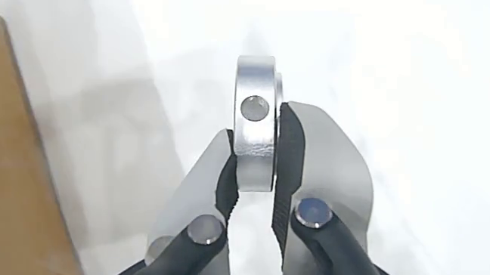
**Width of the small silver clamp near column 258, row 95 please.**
About 1.3 centimetres.

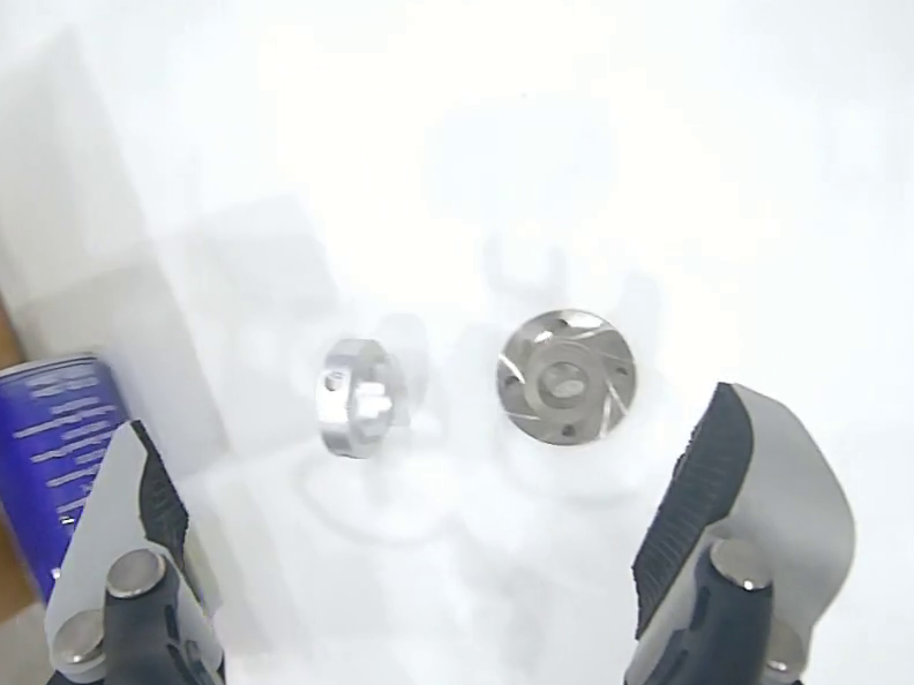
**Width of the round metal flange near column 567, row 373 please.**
About 5.8 centimetres.

